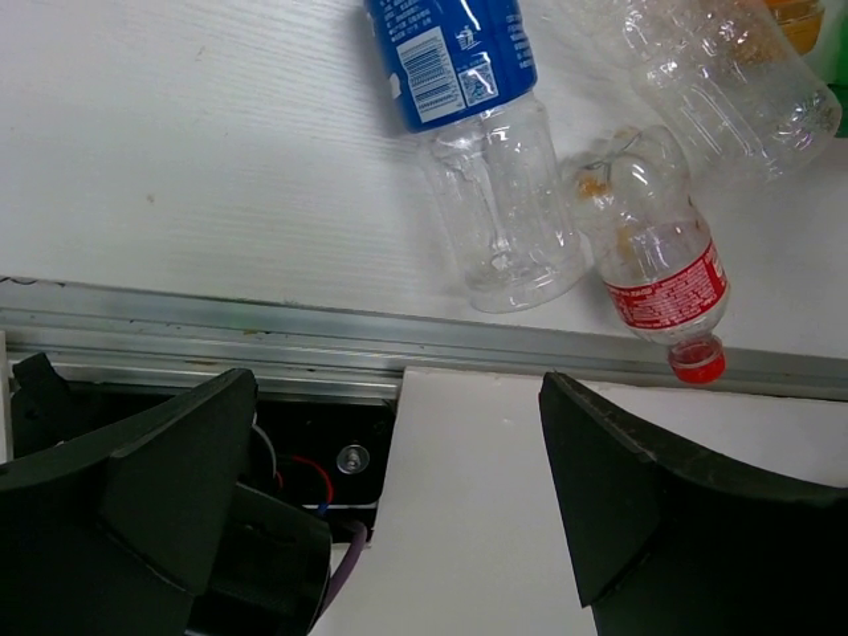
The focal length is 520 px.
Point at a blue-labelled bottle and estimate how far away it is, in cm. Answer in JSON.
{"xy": [457, 56], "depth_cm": 20.4}
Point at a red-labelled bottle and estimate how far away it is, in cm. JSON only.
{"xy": [657, 264], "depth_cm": 26.7}
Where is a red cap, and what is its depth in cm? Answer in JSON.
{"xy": [696, 361], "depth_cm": 31.6}
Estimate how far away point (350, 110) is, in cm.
25.9
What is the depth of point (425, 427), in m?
0.321
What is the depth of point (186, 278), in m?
0.267
